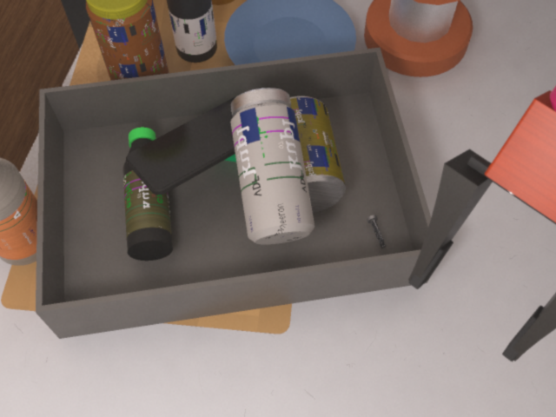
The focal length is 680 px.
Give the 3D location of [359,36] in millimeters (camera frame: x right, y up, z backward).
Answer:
(105, 223, -880)

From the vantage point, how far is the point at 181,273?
716 mm

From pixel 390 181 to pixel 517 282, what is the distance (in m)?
0.174

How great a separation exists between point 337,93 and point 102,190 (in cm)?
29.9

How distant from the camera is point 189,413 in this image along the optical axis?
0.649 m

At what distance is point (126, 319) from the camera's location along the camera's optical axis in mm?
668

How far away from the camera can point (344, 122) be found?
80.9cm

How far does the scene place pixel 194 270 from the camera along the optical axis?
71.7 centimetres

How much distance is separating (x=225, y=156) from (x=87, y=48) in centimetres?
29.6

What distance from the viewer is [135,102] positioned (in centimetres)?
78.1

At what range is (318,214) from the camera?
0.749 metres

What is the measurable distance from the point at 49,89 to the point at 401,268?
0.423 m

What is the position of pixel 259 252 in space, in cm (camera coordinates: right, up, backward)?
(-2.0, -4.7, -72.7)

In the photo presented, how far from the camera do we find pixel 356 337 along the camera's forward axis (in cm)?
68.3

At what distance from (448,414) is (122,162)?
44.4 cm

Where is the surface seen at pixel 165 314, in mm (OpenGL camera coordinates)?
(-111, -105, -674)

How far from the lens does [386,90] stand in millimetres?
747

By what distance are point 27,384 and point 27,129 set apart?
3.095 feet
